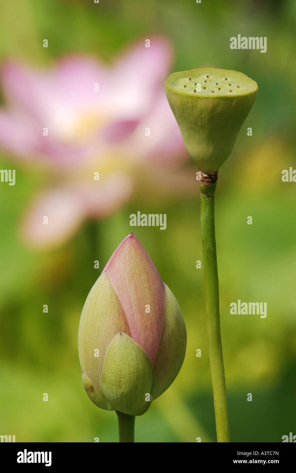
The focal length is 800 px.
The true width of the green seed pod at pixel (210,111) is six centimetres.
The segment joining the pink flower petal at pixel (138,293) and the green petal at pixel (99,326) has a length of three centimetres.
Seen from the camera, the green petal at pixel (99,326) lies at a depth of forty-nine centimetres.
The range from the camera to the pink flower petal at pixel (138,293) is forty-eight centimetres.
